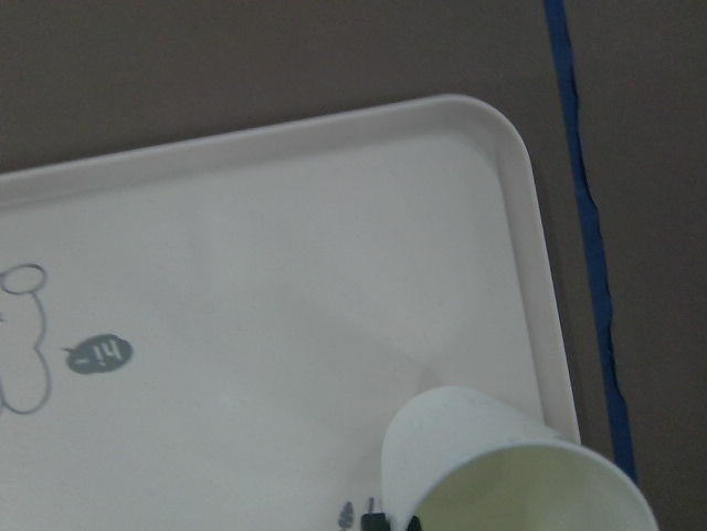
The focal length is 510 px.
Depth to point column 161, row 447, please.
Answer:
Looks like 23.0 centimeters.
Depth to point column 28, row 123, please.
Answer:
Looks like 22.3 centimeters.
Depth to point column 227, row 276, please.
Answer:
Looks like 23.1 centimeters.
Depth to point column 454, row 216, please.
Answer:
Looks like 24.0 centimeters.
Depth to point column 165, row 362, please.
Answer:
Looks like 22.9 centimeters.
